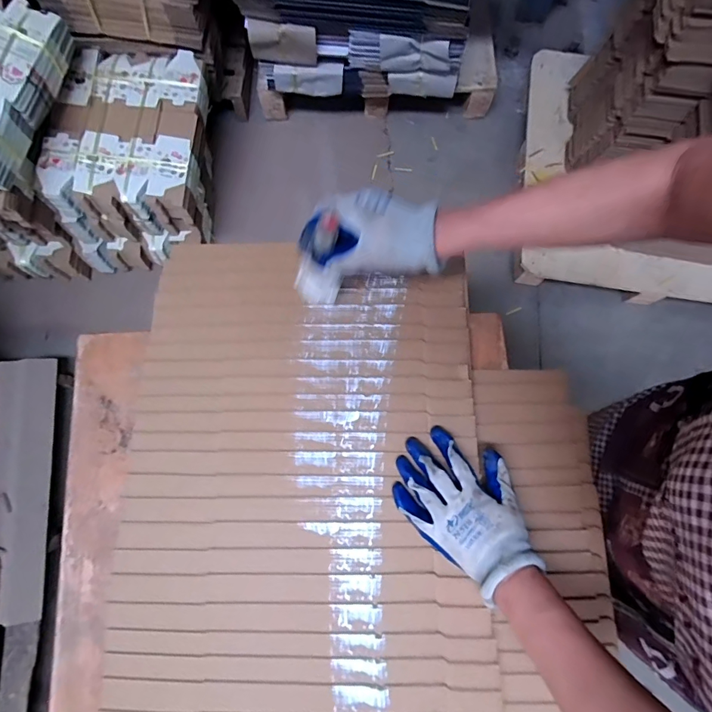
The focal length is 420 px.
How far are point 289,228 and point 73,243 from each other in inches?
27.58

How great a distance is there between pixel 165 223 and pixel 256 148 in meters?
0.494

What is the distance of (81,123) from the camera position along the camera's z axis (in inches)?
45.47

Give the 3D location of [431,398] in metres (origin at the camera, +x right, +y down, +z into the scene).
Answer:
(0.097, 0.054, 0.540)

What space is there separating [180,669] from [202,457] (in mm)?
225

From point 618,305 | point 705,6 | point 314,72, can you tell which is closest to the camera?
point 705,6

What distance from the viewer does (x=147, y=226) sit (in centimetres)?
126.2

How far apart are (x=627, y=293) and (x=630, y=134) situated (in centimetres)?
46.8

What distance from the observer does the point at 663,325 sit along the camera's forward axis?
4.738 feet

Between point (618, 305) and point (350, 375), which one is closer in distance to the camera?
point (350, 375)

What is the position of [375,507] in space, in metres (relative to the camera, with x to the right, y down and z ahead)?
(0.024, 0.180, 0.498)

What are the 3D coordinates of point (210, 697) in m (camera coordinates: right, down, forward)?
(-0.157, 0.368, 0.452)

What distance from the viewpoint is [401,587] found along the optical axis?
478 millimetres

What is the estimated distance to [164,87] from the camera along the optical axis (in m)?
1.181

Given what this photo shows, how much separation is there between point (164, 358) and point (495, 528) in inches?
17.96

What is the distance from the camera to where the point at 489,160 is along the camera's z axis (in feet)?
5.134

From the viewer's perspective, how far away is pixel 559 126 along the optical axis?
147.2cm

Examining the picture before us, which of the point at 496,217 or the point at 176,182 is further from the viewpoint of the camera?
the point at 176,182

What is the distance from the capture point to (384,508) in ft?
1.633

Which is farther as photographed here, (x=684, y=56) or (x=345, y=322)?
(x=684, y=56)

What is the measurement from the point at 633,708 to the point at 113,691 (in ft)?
1.658

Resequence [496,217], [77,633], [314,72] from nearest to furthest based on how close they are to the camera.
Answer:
[496,217], [77,633], [314,72]

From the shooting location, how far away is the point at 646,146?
3.858 ft
